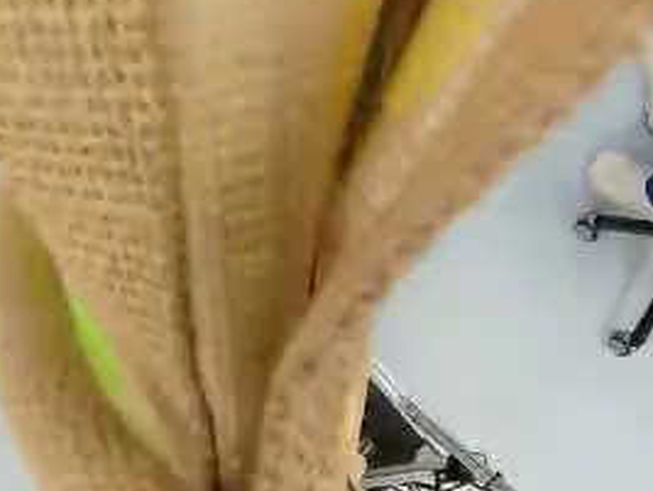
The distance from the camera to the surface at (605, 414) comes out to 1.66 m.
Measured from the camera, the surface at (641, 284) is 1.64 m away.
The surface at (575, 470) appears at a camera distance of 1.66 m.
